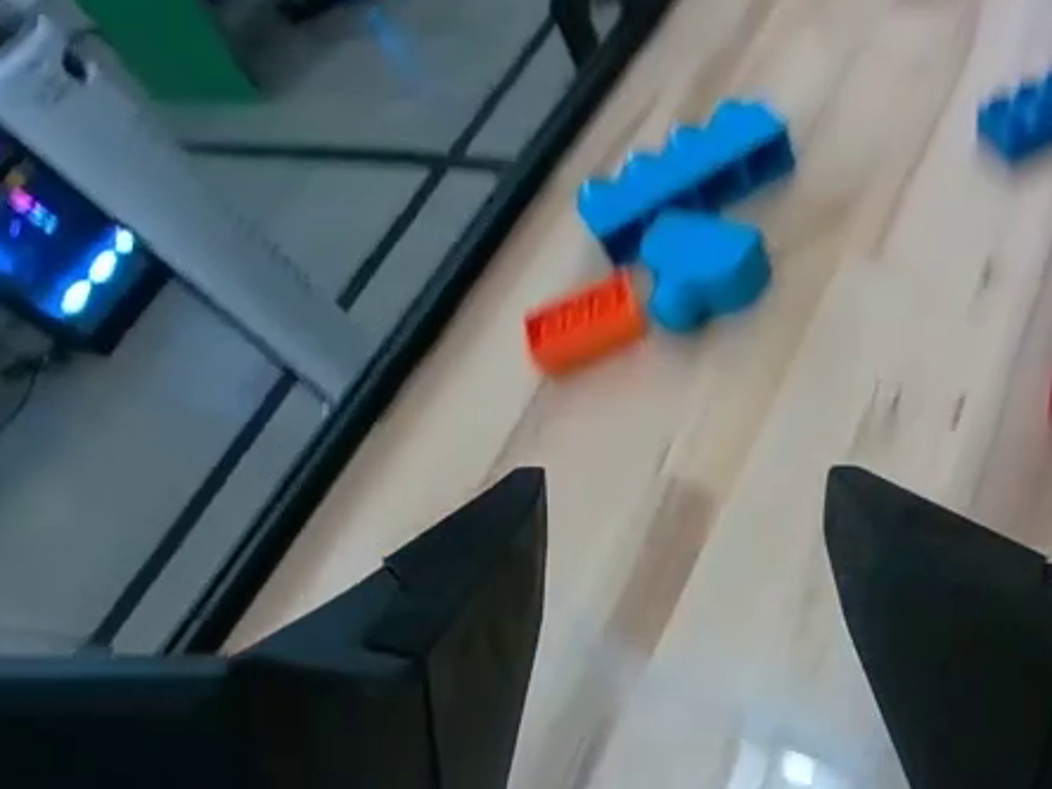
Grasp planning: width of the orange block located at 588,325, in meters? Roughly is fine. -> Approximately 0.04 m.
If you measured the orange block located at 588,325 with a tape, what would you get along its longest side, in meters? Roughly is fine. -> Approximately 0.06 m.
